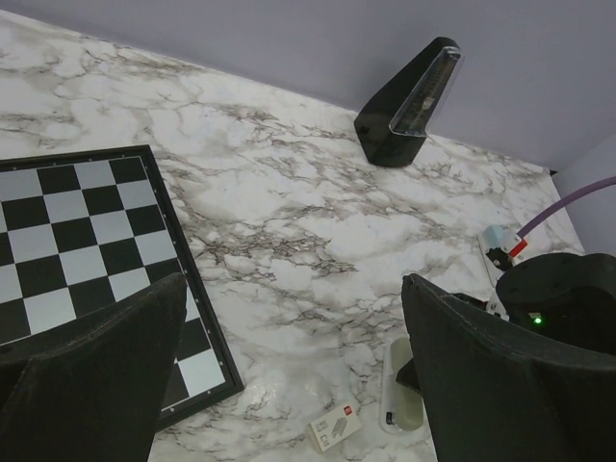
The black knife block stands 8 inches high.
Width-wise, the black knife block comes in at 4 inches.
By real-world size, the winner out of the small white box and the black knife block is the black knife block.
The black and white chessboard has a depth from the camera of 15 inches.
